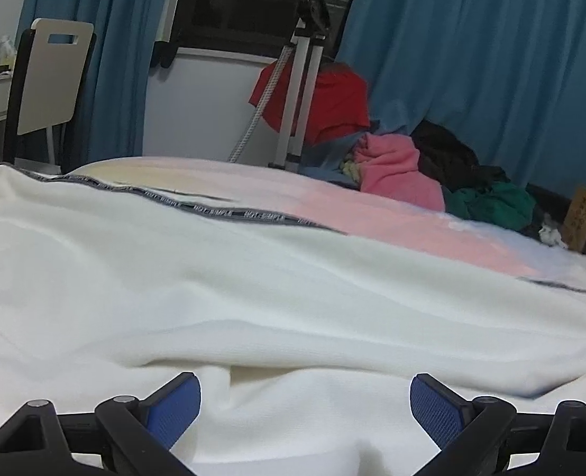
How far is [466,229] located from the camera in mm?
618

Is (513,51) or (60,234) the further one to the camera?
(513,51)

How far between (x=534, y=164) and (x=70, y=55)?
6.528 ft

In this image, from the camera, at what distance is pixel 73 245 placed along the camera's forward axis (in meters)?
0.330

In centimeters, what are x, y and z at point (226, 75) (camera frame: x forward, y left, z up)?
(168.4, 30.3, 74.3)

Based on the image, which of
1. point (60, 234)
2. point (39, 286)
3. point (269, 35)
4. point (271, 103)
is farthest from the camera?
point (269, 35)

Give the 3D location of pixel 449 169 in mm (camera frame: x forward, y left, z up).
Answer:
(1406, -584, 269)

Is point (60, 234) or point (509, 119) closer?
point (60, 234)

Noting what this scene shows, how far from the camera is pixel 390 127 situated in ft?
5.275

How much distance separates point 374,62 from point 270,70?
1.606 ft

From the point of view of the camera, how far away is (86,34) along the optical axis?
1.124m

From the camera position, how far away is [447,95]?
1.648 m

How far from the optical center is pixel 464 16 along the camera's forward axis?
1.482 metres

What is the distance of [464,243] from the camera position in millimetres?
577

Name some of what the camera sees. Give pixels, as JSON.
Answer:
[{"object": "white garment", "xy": [176, 276]}]

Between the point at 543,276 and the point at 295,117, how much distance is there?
105.7cm

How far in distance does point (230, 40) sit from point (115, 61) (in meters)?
0.542

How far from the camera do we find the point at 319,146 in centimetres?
154.5
